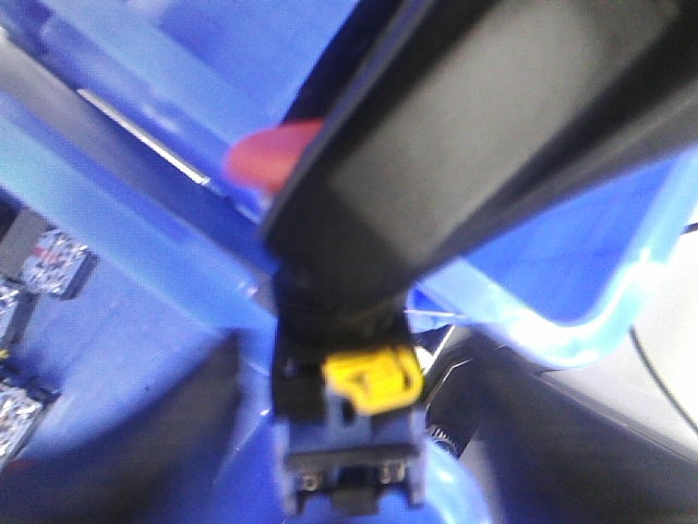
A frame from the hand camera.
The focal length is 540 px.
(1) Check: the spot at [484, 399] nearer than 7.1 inches to camera? Return JSON.
Solution: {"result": true}
(2) Need the farther of the spot at [550, 102] and the spot at [113, 250] from the camera. Return JSON.
Solution: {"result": "spot at [113, 250]"}
(3) Which is at less depth: the spot at [45, 350] or the spot at [313, 365]? Return JSON.
Solution: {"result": "spot at [313, 365]"}
(4) How far is the spot at [388, 492] from me, looking through this camera (inches)? Return JSON.
Solution: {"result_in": 5.0}
(5) Report the depth value at the spot at [2, 175]. Answer in inches. Return JSON.
Solution: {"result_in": 5.8}
(6) Let me check the distance from the spot at [113, 250] to the spot at [550, 102]. Answer in inches. Return JSON.
Solution: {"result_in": 4.9}
(7) What's the as-the-crow-flies distance from the spot at [313, 365] to the spot at [45, 350] (inches)? Return JSON.
Solution: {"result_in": 8.7}
(8) How much is the distance from the spot at [2, 175] to the spot at [388, 492] (inches)? Return JSON.
Solution: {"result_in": 5.2}
